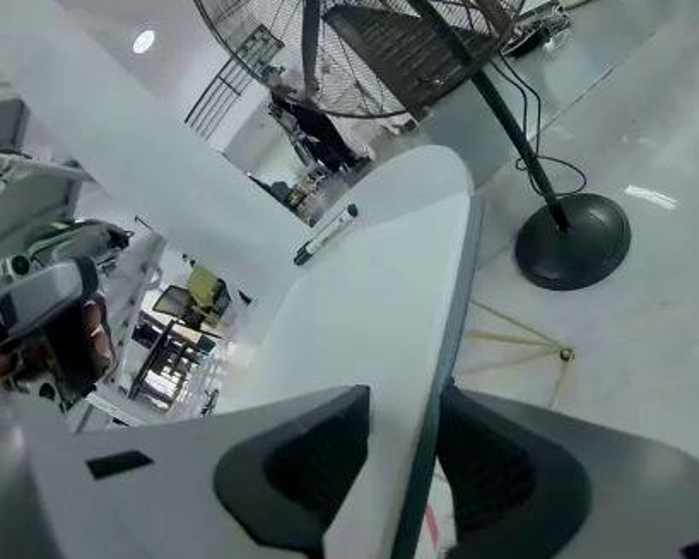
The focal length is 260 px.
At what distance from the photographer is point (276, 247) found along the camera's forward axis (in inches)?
31.76

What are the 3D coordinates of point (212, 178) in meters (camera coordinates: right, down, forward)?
(-0.404, -0.279, 0.702)

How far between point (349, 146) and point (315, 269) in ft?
9.930

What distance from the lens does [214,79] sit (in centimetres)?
433.6

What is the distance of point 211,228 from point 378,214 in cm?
62.4

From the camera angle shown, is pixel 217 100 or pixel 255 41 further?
pixel 217 100

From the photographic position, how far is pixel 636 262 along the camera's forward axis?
44.8 centimetres

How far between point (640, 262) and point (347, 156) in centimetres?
314.1

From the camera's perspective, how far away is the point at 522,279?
77.2cm

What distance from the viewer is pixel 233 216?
737 mm

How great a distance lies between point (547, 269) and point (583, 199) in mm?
314

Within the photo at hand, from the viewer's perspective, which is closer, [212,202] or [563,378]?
[563,378]

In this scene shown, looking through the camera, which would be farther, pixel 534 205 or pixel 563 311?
pixel 534 205

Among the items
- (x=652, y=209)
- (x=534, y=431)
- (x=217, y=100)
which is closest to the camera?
(x=534, y=431)

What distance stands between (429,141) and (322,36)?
185.4 cm

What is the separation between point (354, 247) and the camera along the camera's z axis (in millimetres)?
278

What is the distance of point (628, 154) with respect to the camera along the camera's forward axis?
21.47 inches

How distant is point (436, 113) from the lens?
223.8 centimetres

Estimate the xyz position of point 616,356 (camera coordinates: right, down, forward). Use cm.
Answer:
(64.7, 21.5, 41.9)

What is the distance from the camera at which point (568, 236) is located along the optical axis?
2.130 ft

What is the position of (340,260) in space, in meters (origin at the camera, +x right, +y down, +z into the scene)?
(-0.010, -0.021, 0.286)

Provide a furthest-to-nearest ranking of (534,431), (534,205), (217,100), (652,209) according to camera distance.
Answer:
(217,100) > (534,205) > (652,209) > (534,431)

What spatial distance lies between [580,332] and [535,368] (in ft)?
0.543
